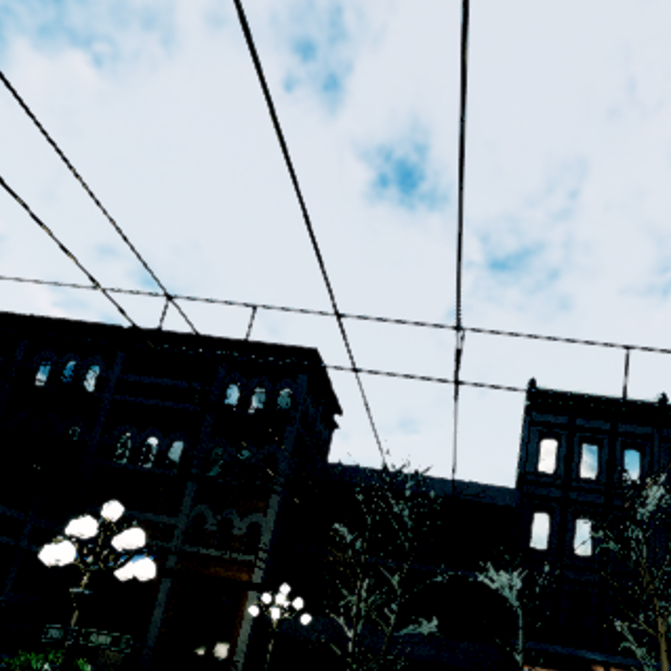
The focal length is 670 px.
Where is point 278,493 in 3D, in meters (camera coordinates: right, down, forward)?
(-1.85, 5.61, 22.56)

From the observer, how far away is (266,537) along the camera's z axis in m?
22.0

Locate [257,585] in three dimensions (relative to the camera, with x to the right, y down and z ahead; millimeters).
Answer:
(-2474, 8340, 21144)

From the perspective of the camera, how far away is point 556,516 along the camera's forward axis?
24222 mm

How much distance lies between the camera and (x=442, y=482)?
2422 cm

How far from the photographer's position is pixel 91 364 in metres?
26.5

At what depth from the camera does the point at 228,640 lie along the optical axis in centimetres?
2106

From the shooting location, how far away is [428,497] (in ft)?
79.8

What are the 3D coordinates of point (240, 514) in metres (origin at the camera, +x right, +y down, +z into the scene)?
(-3.16, 6.36, 22.70)

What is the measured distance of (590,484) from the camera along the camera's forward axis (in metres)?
24.6

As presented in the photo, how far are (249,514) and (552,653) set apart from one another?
1169cm

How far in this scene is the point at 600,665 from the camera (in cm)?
2109

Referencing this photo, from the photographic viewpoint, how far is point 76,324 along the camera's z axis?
27.1 metres
